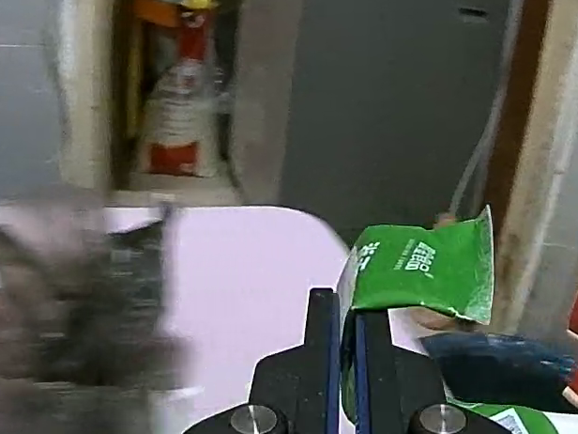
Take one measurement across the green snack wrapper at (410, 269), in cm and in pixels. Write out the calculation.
Real size: about 3.4 cm
Edges: (343, 270), (492, 268)
Apparent size = sqrt((492 - 343)^2 + (270 - 268)^2) = 149 px
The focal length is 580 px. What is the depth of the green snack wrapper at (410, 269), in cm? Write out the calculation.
Distance from the camera = focal length * real size / apparent size = 580 * 3.4 / 149 = 13.2 cm
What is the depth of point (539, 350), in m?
0.51
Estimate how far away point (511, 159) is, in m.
0.97
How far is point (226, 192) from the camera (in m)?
1.59
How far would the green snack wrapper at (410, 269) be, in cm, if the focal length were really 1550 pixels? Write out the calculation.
Distance from the camera = focal length * real size / apparent size = 1550 * 3.4 / 149 = 35.4 cm
